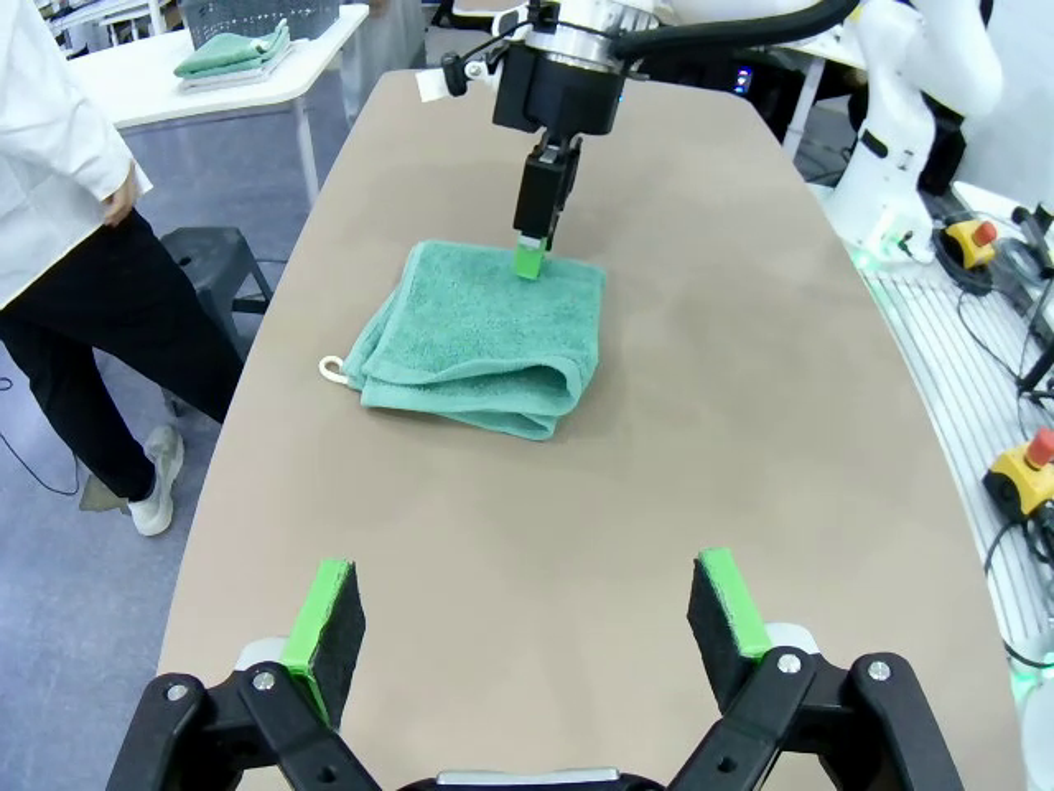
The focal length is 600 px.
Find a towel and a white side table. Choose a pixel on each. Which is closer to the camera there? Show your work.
Towel: pixel (480, 322), depth ~ 48.7 cm
White side table: pixel (185, 98), depth ~ 82.3 cm
Depths: 48.7 < 82.3
Answer: towel
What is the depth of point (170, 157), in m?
2.351
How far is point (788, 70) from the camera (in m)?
1.718
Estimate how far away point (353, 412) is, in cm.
43.1
